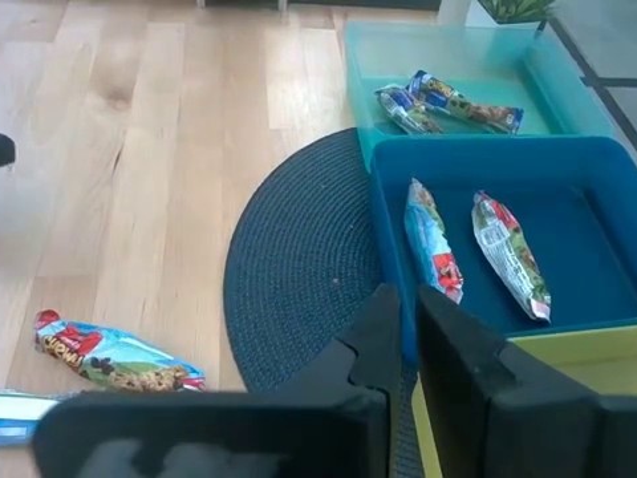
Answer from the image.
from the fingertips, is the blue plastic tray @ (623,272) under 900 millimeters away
yes
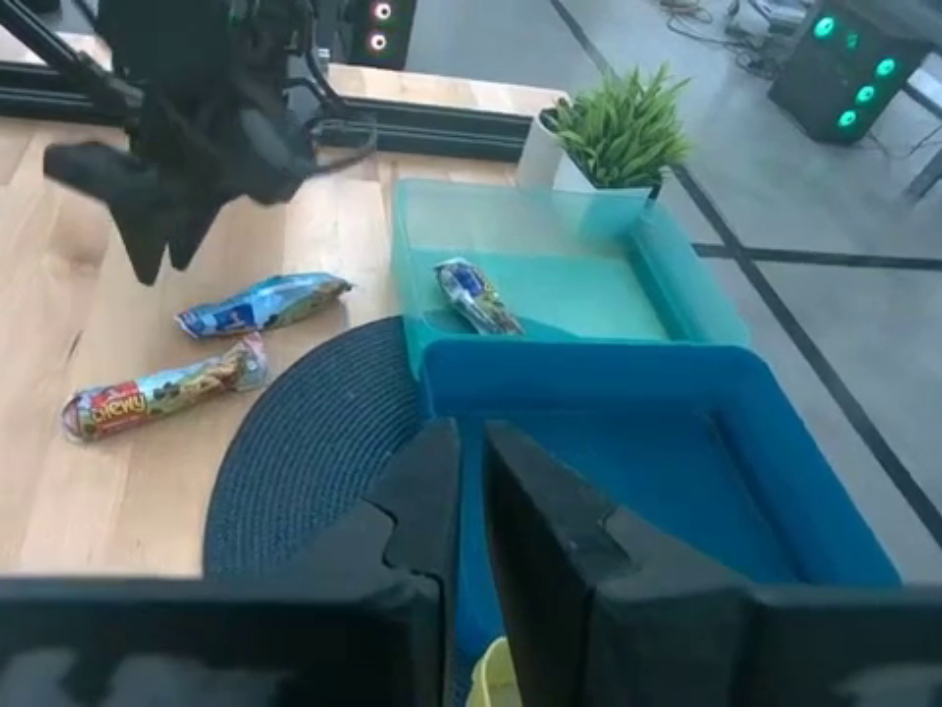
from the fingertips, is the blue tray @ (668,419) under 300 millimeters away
no
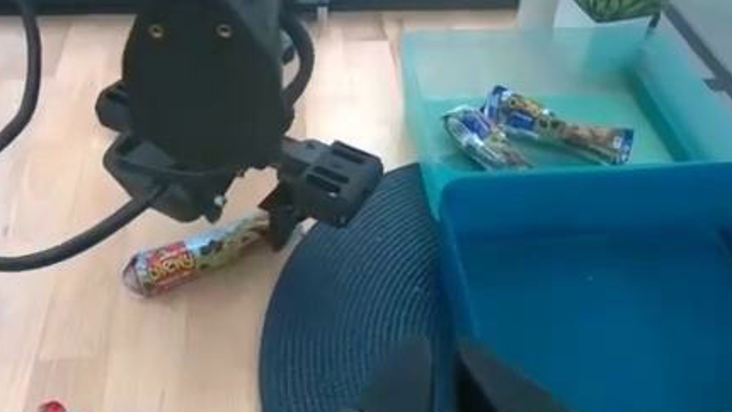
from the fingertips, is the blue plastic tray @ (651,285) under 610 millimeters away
yes
